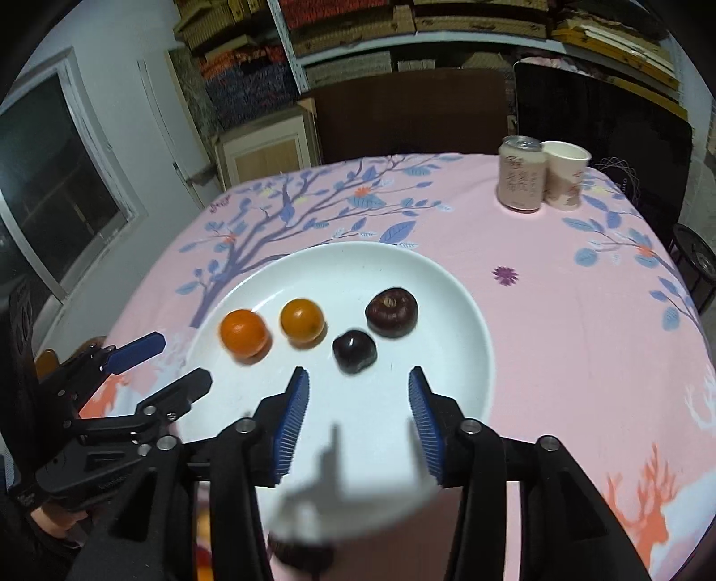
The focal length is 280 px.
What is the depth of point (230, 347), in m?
0.218
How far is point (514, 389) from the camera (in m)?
0.177
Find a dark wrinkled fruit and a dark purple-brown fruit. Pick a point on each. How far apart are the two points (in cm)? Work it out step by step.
Dark wrinkled fruit: at (354, 350), depth: about 19.8 cm
Dark purple-brown fruit: at (391, 313), depth: about 21.4 cm
Gap in the image plane: about 3.9 cm
Depth gap = 21.4 - 19.8 = 1.6 cm
Distance = sqrt(gap in the image plane^2 + depth gap^2) = sqrt(3.9^2 + 1.6^2) = 4.2 cm
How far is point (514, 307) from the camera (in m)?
0.221
